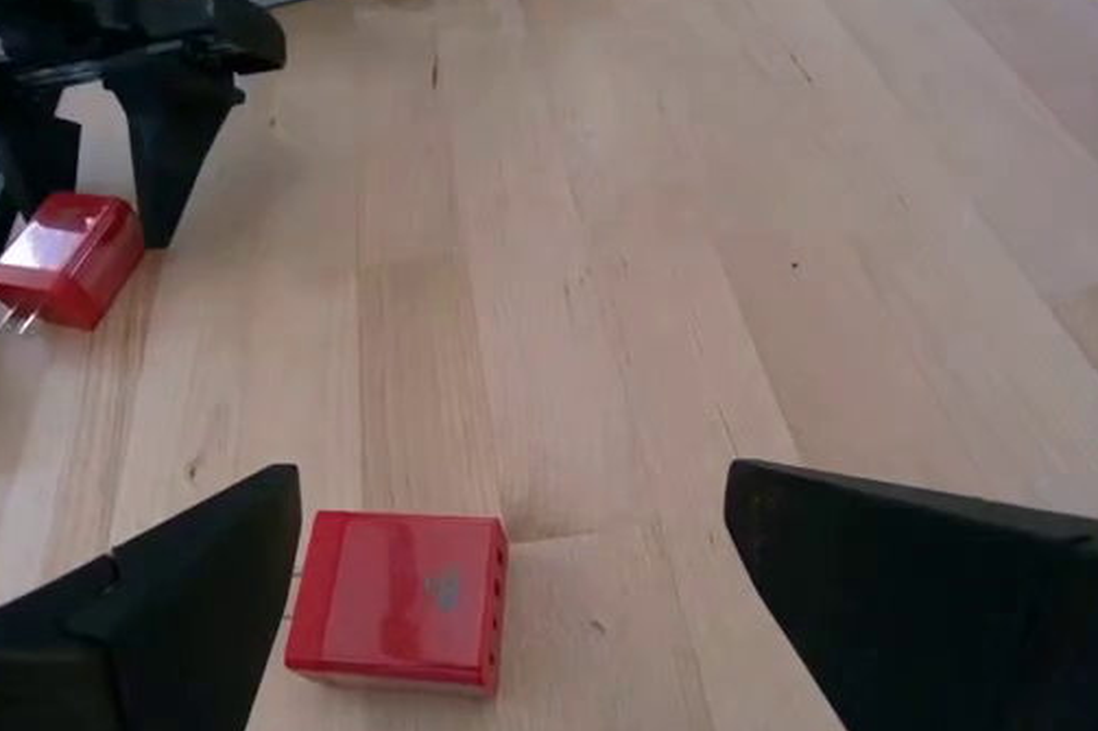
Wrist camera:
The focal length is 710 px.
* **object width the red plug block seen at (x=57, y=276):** 1.9 in
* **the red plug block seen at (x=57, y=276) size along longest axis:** 2.8 in
